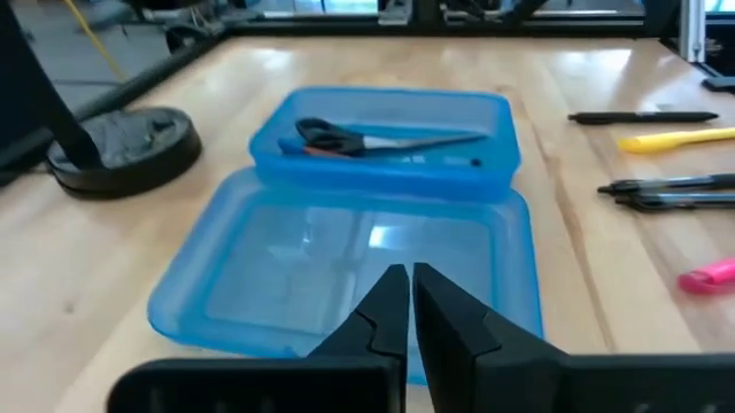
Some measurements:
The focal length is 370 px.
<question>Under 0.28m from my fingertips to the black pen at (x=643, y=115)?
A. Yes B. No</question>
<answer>B</answer>
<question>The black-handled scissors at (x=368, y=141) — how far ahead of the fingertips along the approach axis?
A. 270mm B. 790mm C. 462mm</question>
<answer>A</answer>
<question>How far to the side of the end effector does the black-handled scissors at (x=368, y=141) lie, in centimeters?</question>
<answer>Left: 1.3cm</answer>
